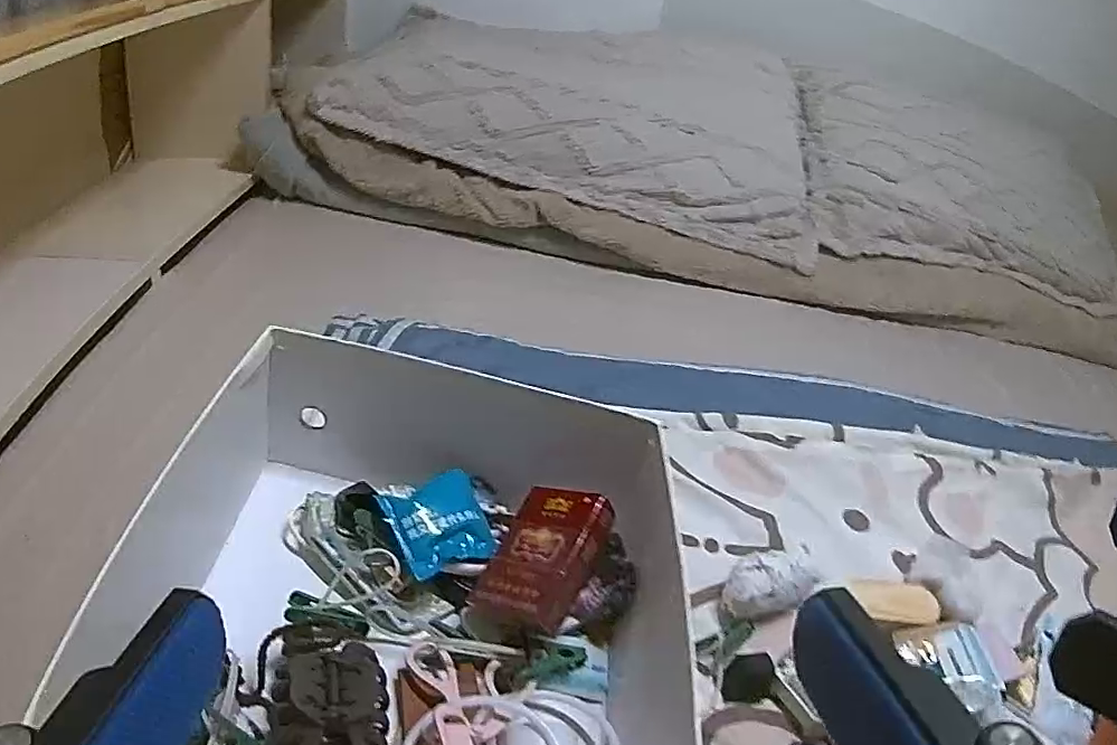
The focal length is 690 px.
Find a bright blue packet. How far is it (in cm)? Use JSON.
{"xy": [438, 525], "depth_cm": 41.0}
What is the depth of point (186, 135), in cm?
89.2
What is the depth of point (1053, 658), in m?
0.10
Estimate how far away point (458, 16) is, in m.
1.07
